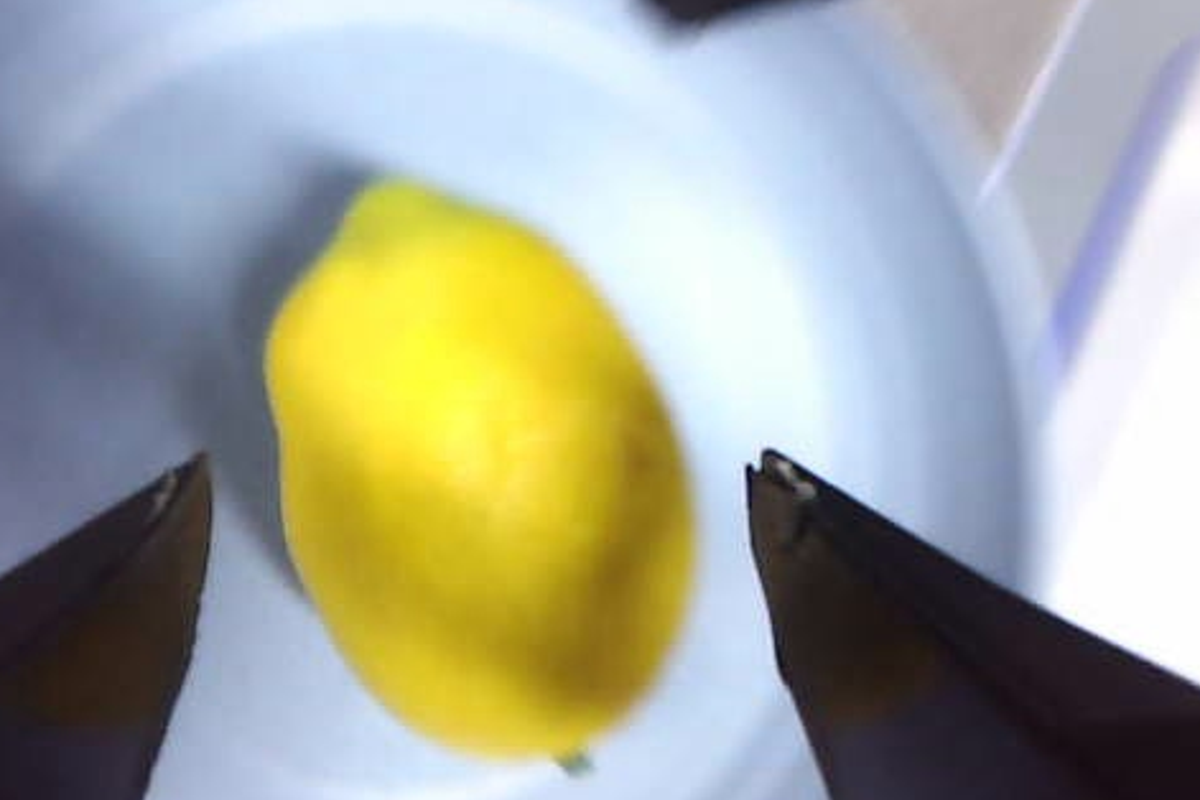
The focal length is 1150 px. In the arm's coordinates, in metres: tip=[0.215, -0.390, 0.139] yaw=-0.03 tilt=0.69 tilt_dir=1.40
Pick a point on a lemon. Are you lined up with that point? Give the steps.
Lemon: at (485, 498)
Where the gripper would land if lowered vertically: (462, 518)
Error right in the image ≈ 0.003 m
Error up in the image ≈ 0.003 m
Image right, in the arm's axes = (cos(yaw), sin(yaw)) = (cos(-0.03), sin(-0.03)) = (1.000, -0.030)
Image up, in the arm's axes = (-sin(yaw), cos(yaw)) = (0.030, 1.000)
Move = error right × image right + error up × image up = 0.003 × (1.000, -0.030) + 0.003 × (0.030, 1.000) = (0.003, 0.003) m
Goal = tip + move = (0.215, -0.390) + (0.003, 0.003) = (0.218, -0.387) m
Distance to move = √(0.003² + 0.003²) = 0.004 m
Lined up (within 0.02 m)? 0.004 < 0.02, so yes
